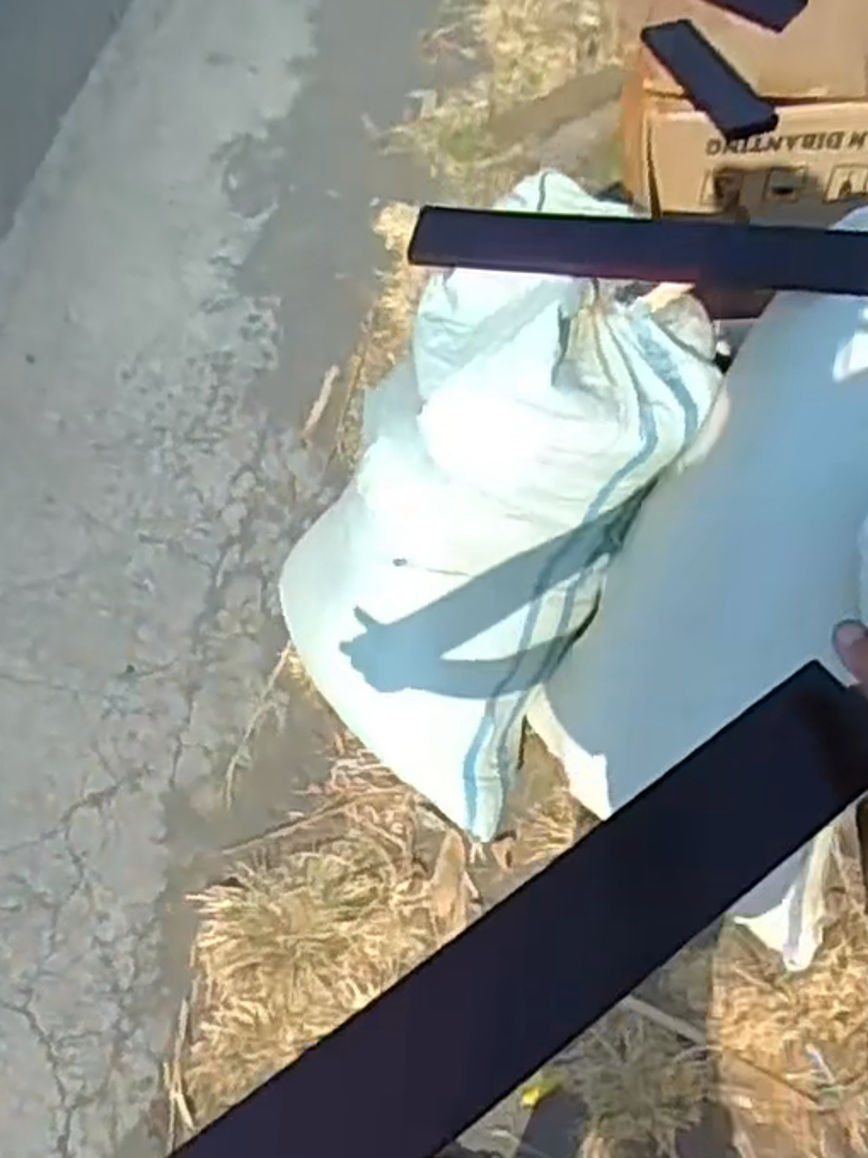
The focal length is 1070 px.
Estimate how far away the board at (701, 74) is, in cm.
160.7
